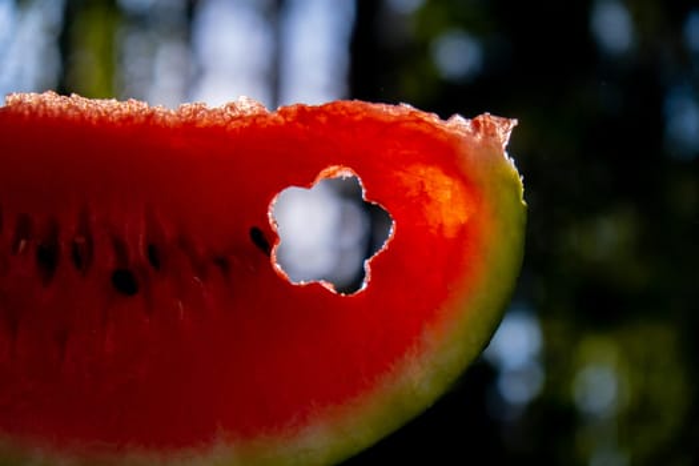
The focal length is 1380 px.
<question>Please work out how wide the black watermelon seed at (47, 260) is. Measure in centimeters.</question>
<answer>Probably around 0.5 centimeters.</answer>
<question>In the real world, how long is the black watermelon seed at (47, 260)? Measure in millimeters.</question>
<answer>Around 10 millimeters long.</answer>
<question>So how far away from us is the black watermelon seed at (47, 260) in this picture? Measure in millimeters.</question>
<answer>Depth: 333 millimeters.</answer>
